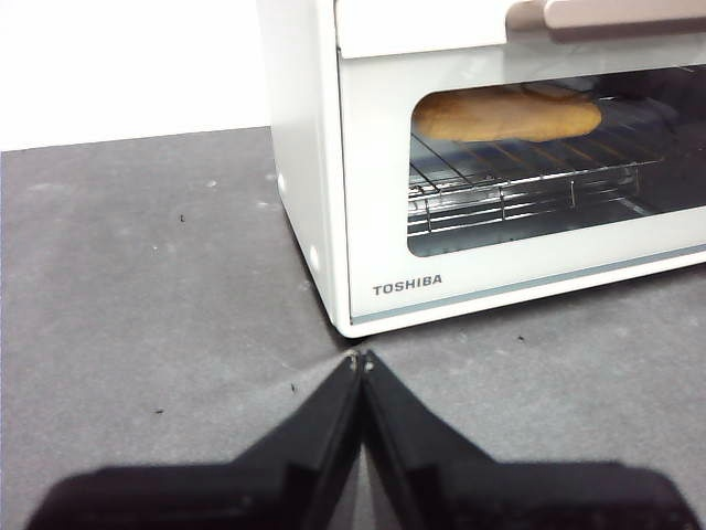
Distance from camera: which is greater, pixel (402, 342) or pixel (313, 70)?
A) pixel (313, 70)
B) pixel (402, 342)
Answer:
B
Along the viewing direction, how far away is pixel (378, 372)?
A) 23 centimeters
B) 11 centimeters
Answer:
B
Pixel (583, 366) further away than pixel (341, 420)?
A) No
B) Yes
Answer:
B
